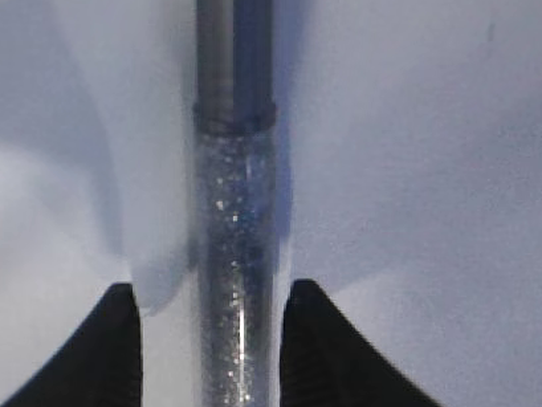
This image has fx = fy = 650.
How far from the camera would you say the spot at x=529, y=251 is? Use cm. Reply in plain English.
The picture puts the spot at x=529, y=251 at a depth of 13.5 cm.

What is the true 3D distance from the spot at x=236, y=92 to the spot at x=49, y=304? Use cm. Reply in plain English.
Going straight from the spot at x=236, y=92 to the spot at x=49, y=304 covers 6.4 cm.

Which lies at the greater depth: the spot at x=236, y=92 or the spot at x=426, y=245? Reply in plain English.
Between the spot at x=236, y=92 and the spot at x=426, y=245, the greater distance from the camera belongs to the spot at x=426, y=245.

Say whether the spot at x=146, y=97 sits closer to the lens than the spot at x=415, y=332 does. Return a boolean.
True

